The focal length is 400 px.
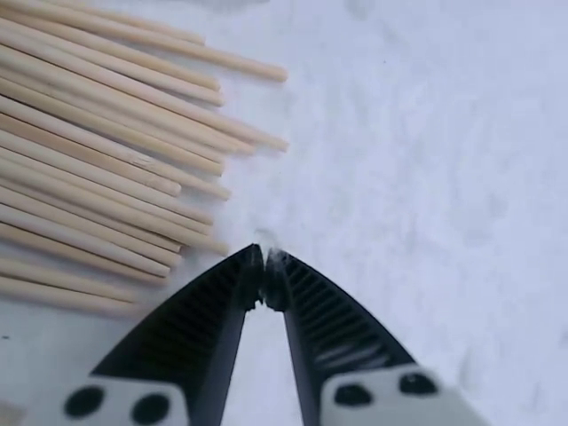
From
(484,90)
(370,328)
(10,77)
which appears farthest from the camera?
(484,90)

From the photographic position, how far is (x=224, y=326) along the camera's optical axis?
10.2cm

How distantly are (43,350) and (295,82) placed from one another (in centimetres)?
14.9

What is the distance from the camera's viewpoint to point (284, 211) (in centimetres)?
17.6

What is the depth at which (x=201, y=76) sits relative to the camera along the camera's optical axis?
0.172m

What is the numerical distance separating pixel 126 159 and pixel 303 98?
82 millimetres

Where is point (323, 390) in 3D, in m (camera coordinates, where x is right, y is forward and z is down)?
(0.006, 0.080, 0.035)

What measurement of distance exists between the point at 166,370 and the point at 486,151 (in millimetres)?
186

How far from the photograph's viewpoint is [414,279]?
0.607 ft

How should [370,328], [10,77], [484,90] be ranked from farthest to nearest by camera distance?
[484,90] > [10,77] > [370,328]

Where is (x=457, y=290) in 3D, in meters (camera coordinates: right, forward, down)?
(0.077, 0.189, 0.036)

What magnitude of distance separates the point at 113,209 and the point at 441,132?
0.512 ft

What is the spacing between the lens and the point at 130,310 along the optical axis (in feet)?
0.501

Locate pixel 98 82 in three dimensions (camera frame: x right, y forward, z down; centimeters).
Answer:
(-7.8, 16.1, -5.3)

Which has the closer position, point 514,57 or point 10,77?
point 10,77

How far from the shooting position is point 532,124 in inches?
8.48

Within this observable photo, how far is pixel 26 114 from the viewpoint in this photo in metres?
0.152

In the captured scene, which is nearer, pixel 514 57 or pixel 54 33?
pixel 54 33

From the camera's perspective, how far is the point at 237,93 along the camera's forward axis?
17.8 centimetres

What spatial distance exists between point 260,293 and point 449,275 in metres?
0.103

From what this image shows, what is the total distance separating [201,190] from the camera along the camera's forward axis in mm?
167
